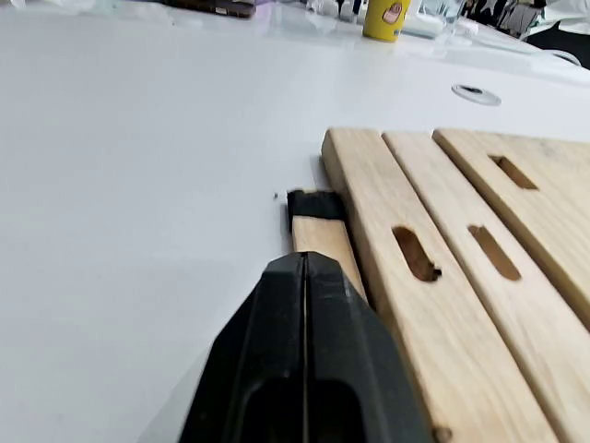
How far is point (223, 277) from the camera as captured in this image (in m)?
0.110

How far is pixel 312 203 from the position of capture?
133 mm

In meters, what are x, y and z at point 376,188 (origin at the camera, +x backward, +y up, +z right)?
(-0.133, 0.025, 0.036)

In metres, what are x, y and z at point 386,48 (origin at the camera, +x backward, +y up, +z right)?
(-0.458, 0.316, 0.140)

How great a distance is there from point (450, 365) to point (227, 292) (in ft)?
0.252

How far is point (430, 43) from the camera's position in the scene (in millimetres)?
555

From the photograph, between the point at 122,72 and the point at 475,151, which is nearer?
the point at 475,151

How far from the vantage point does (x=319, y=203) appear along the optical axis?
13.3cm

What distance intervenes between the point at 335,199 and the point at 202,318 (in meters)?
0.081

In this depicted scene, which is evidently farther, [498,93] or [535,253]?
[498,93]

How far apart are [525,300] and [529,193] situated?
7.3 centimetres

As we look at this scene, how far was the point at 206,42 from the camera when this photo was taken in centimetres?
32.9

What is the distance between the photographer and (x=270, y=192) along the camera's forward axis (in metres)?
0.152

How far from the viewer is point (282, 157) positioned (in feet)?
0.585

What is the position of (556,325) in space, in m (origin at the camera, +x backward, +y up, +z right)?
(-0.091, -0.028, 0.084)

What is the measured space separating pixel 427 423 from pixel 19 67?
34.4 centimetres

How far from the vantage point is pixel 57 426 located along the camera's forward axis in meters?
0.071

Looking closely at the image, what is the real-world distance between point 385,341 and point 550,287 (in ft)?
0.278

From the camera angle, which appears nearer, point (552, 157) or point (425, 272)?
point (425, 272)

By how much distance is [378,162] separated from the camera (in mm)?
150

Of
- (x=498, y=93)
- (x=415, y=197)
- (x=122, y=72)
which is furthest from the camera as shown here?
(x=498, y=93)

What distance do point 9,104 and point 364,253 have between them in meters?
0.240

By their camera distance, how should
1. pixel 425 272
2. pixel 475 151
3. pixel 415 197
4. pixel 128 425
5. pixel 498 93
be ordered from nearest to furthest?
pixel 128 425, pixel 425 272, pixel 415 197, pixel 475 151, pixel 498 93
